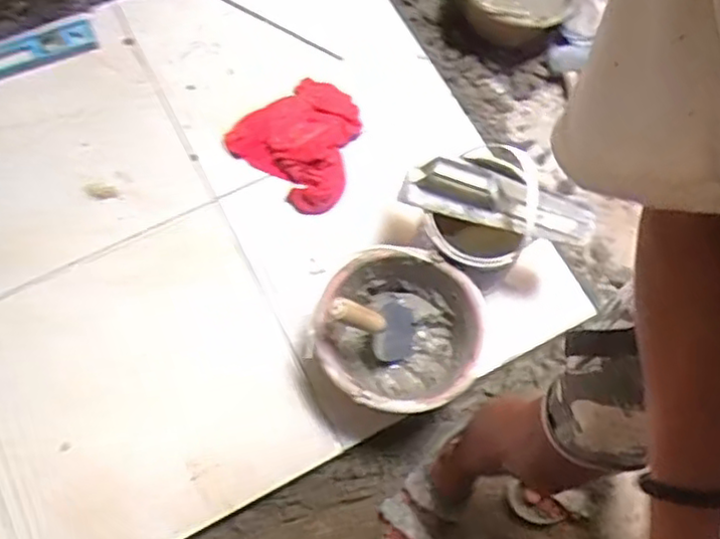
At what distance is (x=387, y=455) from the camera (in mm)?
1162

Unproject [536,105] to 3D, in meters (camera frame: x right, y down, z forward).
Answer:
(0.363, -0.338, 1.450)

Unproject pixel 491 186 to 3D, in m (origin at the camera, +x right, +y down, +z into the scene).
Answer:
(0.199, -0.126, 1.067)

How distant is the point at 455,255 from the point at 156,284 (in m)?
0.570

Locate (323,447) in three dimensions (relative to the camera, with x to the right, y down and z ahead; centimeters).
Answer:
(-6.0, 29.1, 114.9)

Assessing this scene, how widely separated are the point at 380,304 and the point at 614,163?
2.750ft

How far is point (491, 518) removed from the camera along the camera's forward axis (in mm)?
1152

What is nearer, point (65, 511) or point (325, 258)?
point (65, 511)

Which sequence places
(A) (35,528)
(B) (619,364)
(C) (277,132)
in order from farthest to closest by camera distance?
(C) (277,132) > (A) (35,528) > (B) (619,364)

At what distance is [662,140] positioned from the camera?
335 millimetres

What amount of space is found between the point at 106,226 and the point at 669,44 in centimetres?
120.4

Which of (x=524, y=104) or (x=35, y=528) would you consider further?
(x=524, y=104)

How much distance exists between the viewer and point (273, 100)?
4.512ft

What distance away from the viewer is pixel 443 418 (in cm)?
116.3

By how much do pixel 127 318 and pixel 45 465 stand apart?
277mm

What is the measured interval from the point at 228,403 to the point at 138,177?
0.469 m

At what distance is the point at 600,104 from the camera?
1.075ft

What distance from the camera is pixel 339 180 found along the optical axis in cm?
132.6

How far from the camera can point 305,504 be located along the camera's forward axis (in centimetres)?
115.2

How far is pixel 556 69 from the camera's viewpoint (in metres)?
1.443

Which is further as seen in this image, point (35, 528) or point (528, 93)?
point (528, 93)

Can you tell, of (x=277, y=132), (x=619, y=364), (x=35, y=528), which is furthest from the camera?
(x=277, y=132)

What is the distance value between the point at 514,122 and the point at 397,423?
0.676m
